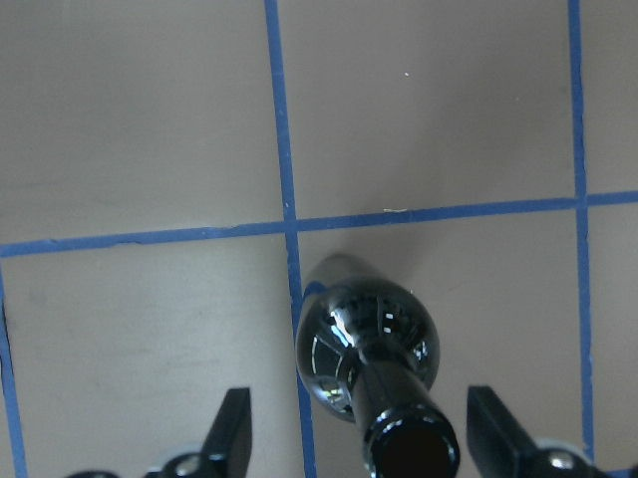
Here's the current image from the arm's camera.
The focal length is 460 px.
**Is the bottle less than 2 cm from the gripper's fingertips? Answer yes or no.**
No.

